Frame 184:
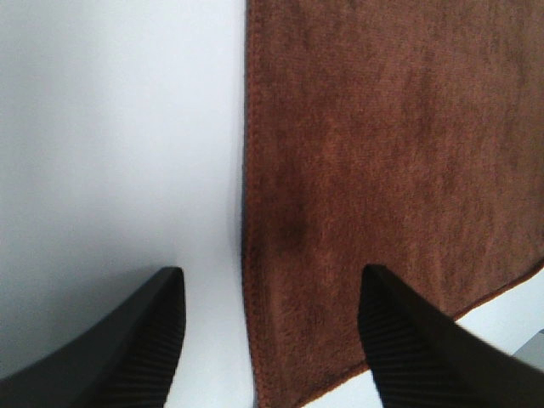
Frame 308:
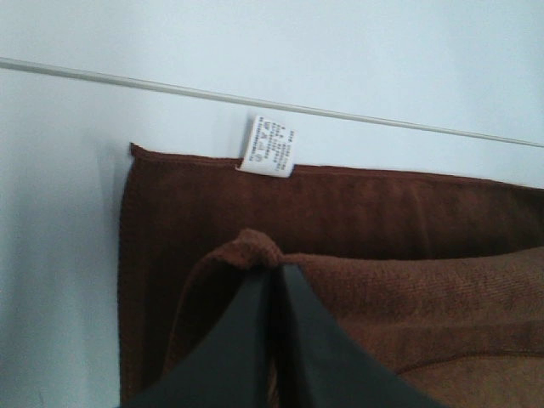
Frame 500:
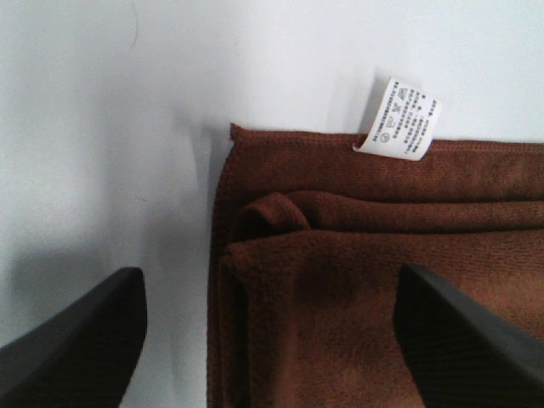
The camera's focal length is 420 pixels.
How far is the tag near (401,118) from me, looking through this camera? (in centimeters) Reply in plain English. In this image, the depth of the tag near (401,118) is roughly 15.7 centimetres.
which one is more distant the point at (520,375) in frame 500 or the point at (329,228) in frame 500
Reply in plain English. Between the point at (520,375) in frame 500 and the point at (329,228) in frame 500, the one lying at greater depth is the point at (329,228) in frame 500.
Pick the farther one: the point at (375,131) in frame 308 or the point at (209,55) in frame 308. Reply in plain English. Of the point at (375,131) in frame 308 and the point at (209,55) in frame 308, the more distant from the viewpoint is the point at (375,131) in frame 308.
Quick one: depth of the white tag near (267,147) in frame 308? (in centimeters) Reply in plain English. The distance from the camera to the white tag near (267,147) in frame 308 is 21.5 centimetres.
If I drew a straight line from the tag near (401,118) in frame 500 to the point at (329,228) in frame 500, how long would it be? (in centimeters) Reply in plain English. The real-world distance between the tag near (401,118) in frame 500 and the point at (329,228) in frame 500 is approximately 4.9 centimetres.
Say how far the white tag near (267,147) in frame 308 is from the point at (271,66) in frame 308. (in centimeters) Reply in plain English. Measured in 3D, the distance from the white tag near (267,147) in frame 308 to the point at (271,66) in frame 308 is 5.3 centimetres.
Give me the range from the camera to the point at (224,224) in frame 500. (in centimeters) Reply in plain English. From the lens, the point at (224,224) in frame 500 is about 14.6 centimetres away.
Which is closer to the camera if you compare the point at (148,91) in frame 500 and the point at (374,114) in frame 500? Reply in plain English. Between the point at (148,91) in frame 500 and the point at (374,114) in frame 500, the one that comes first in depth is the point at (148,91) in frame 500.
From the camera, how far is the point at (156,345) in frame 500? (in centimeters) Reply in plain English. The estimated depth of the point at (156,345) in frame 500 from the camera is 14.2 centimetres.
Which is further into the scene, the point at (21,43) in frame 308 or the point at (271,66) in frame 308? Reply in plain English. Given the point at (21,43) in frame 308 and the point at (271,66) in frame 308, the farther one from the lens is the point at (271,66) in frame 308.
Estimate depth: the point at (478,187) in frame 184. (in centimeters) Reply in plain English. The camera's distance to the point at (478,187) in frame 184 comes out to 24.4 centimetres.
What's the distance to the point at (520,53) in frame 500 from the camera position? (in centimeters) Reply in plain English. From where the picture was taken, the point at (520,53) in frame 500 is about 19.4 centimetres away.
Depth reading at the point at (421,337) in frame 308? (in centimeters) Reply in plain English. The point at (421,337) in frame 308 appears at a camera distance of 22.0 centimetres.
